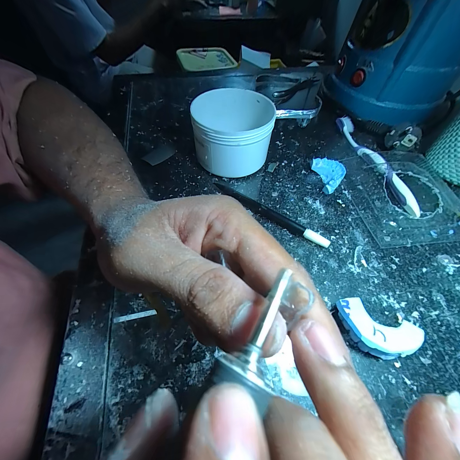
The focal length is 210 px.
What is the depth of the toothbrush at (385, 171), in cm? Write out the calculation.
Edges: (338, 118), (420, 214)
Physical size across the view ≈ 16.3 cm
Size in pixels = √((420 - 338)² + (214 - 118)²) = 126 px
Distance from the camera = focal length × physical size / size in pixels = 210 × 16.3 / 126 = 27.2 cm
